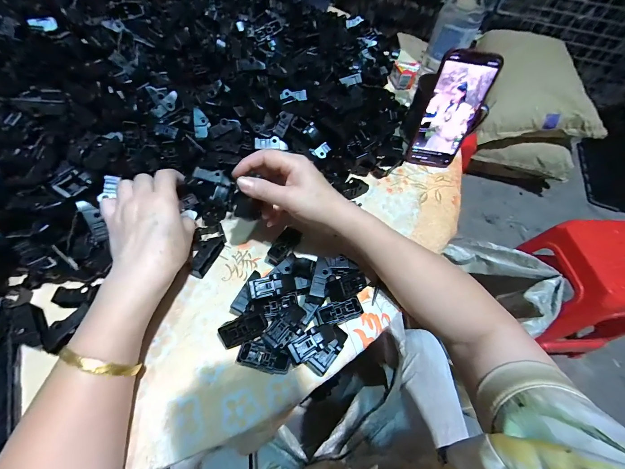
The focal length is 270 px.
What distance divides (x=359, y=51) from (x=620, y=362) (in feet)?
5.282

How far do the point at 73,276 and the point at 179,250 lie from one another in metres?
0.139

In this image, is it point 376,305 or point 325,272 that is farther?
point 376,305

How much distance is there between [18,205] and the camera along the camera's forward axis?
11.24 inches

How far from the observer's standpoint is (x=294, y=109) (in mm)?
401

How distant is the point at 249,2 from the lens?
21.96 inches

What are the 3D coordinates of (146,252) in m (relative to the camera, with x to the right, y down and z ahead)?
(-0.146, 0.016, 0.241)

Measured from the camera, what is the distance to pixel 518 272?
74.6 centimetres

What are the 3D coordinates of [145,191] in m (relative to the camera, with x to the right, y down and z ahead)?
(-0.164, -0.042, 0.268)

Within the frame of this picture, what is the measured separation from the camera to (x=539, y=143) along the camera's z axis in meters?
1.394

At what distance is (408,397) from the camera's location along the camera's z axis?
1.735 ft

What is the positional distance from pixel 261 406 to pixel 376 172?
34.8 centimetres

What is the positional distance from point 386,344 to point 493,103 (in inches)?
57.10

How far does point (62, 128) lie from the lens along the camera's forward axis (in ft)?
1.003

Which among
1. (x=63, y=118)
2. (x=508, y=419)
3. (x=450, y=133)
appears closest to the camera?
(x=508, y=419)

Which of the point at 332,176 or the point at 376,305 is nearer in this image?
the point at 376,305

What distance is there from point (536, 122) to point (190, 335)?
168.3 cm

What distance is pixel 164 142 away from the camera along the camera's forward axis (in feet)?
1.131

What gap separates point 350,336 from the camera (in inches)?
11.76

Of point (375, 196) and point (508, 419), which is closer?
point (508, 419)

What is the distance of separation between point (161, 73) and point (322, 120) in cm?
24.5

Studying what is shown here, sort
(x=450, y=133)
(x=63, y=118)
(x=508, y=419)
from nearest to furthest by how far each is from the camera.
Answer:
(x=508, y=419) < (x=63, y=118) < (x=450, y=133)

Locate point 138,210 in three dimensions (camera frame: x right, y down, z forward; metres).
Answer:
(-0.163, -0.022, 0.256)
